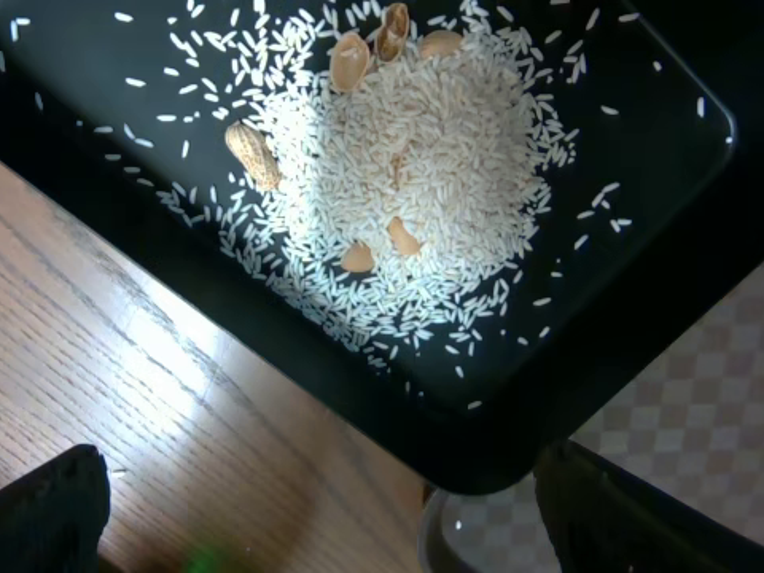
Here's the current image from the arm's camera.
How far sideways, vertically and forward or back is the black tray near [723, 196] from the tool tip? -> 15 centimetres right, 2 centimetres up and 12 centimetres forward
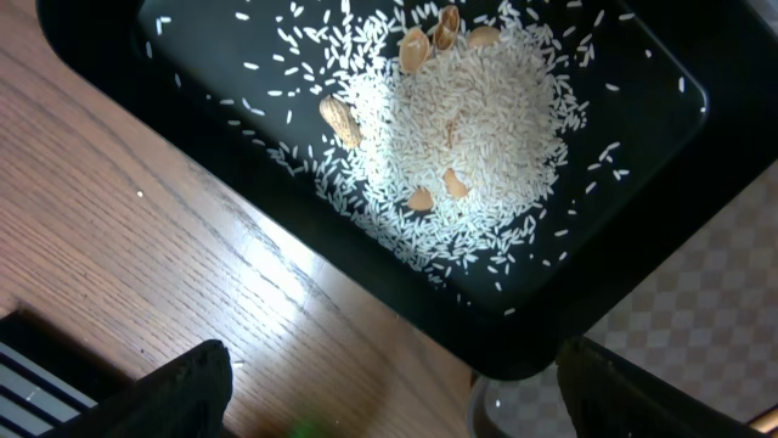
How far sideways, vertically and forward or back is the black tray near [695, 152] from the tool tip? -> 15 centimetres right, 2 centimetres up and 12 centimetres forward
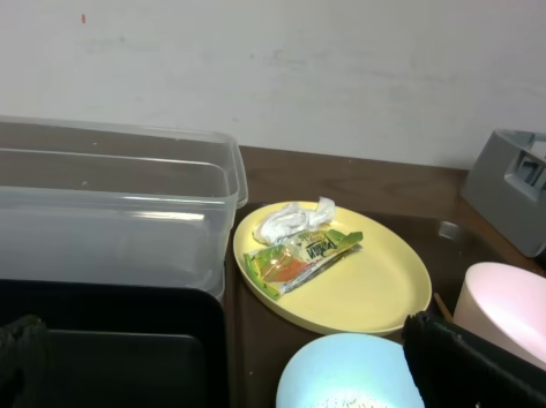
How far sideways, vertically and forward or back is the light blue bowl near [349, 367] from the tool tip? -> 8 centimetres right, 14 centimetres down and 11 centimetres forward
